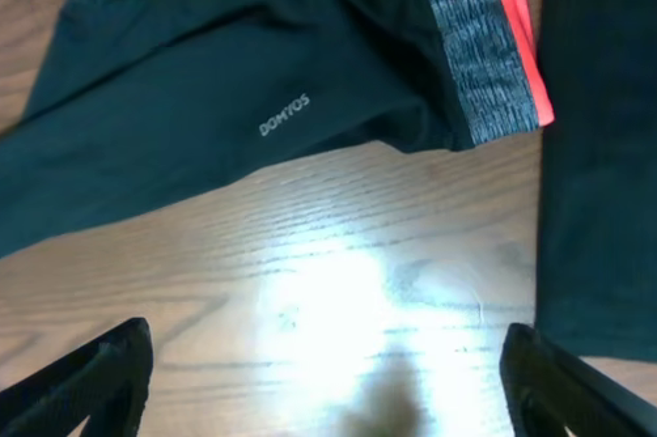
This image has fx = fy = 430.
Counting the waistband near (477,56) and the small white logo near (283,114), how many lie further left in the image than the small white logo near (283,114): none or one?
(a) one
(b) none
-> b
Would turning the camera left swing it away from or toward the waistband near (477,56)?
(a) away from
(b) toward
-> a
